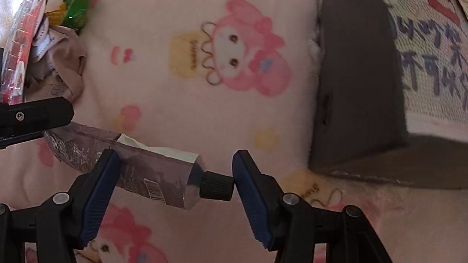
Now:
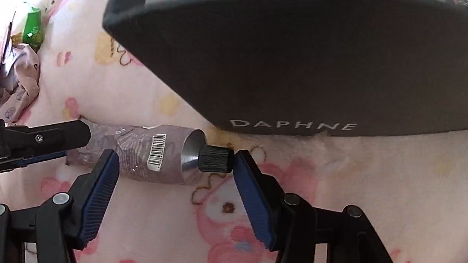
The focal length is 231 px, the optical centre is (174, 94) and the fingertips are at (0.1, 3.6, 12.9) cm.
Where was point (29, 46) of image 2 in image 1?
[73, 32]
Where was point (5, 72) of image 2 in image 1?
[36, 57]
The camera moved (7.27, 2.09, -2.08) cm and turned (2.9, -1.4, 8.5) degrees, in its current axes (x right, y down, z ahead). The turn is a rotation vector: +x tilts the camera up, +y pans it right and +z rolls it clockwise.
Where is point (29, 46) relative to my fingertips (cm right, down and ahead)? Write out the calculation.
Same point in image 1: (73, 32)
Lens distortion: too large to triangulate
Depth: about 23.1 cm
Right of the camera: about -17.3 cm
Down from the camera: about -5.6 cm
Offset = (right, down, depth) - fingertips = (-17.3, -5.6, 23.1) - (0.1, 3.6, 12.9) = (-17.4, -9.2, 10.2) cm
Between the fingers? no
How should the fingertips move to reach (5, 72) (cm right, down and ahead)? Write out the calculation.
Same point in image 1: (36, 57)
Lens distortion: too large to triangulate
Depth: about 23.8 cm
Right of the camera: about -21.8 cm
Down from the camera: about -2.7 cm
Offset = (right, down, depth) - fingertips = (-21.8, -2.7, 23.8) - (0.1, 3.6, 12.9) = (-21.9, -6.3, 10.9) cm
Between the fingers? no
